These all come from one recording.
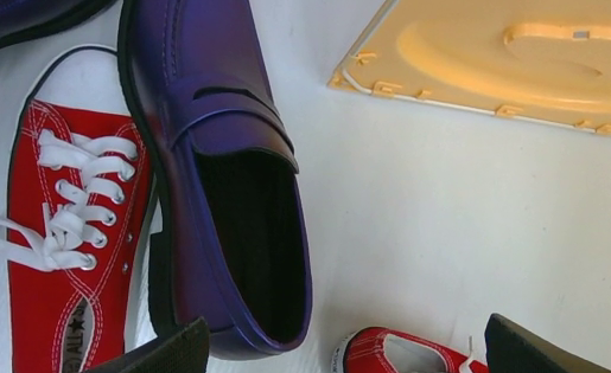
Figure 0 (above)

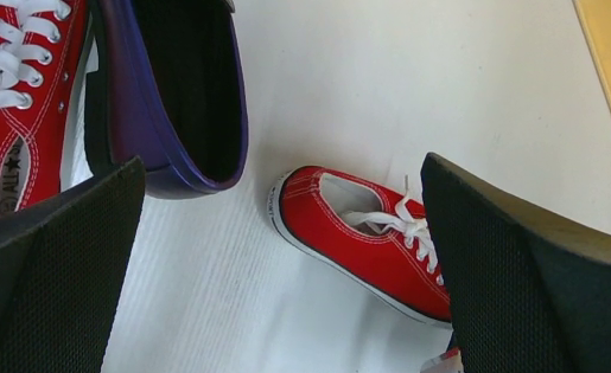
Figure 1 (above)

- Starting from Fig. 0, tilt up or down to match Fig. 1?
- down
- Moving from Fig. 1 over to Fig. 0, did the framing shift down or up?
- up
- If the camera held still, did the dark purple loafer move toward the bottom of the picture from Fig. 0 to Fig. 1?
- no
